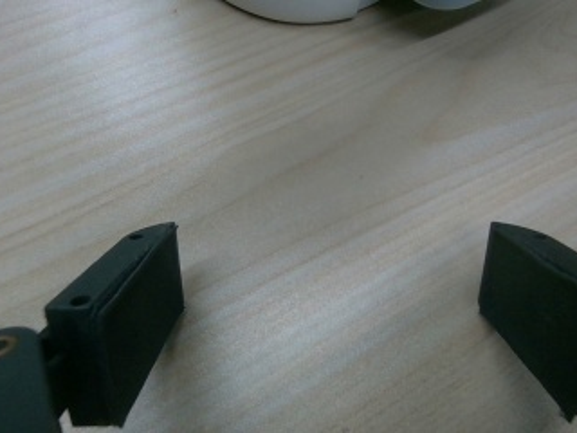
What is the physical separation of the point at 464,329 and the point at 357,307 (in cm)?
2.9

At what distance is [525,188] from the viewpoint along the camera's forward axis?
12.5 cm

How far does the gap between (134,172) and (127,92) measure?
0.120 feet

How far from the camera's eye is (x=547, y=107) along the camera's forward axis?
14.2 centimetres

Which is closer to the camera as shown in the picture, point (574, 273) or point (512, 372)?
point (574, 273)

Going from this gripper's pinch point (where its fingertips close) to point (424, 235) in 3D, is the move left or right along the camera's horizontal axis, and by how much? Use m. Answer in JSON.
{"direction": "right", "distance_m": 0.028}

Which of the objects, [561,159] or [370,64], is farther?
[370,64]

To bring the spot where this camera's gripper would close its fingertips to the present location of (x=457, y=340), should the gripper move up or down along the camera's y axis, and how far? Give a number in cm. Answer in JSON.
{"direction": "down", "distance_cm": 2.5}

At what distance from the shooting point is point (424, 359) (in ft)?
0.33

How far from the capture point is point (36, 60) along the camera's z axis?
0.15 metres

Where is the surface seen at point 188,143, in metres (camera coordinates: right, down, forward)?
(-0.034, -0.025, 0.134)

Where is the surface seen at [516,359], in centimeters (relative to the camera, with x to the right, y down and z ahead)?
(6.0, 3.8, 10.0)

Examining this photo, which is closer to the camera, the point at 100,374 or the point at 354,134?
the point at 100,374

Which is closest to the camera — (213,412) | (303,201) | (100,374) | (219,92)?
(100,374)

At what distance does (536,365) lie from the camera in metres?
0.08

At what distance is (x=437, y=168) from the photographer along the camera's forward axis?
5.08 inches

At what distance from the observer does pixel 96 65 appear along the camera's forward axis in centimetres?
15.2

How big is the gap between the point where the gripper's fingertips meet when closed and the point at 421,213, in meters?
0.03

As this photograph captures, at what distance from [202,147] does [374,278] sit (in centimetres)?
7.1

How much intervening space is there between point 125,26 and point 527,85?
0.16 metres

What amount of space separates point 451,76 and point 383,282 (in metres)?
0.09

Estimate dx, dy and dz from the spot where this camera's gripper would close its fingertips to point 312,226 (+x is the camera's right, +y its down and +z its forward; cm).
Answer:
(-0.6, -0.5, 0.6)

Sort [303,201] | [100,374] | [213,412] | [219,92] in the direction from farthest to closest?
[219,92]
[303,201]
[213,412]
[100,374]

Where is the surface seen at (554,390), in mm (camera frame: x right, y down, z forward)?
(50, 33, 71)

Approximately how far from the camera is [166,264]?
8.4 cm

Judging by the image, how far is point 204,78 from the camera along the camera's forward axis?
0.15 metres

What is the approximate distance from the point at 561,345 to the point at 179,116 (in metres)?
0.13
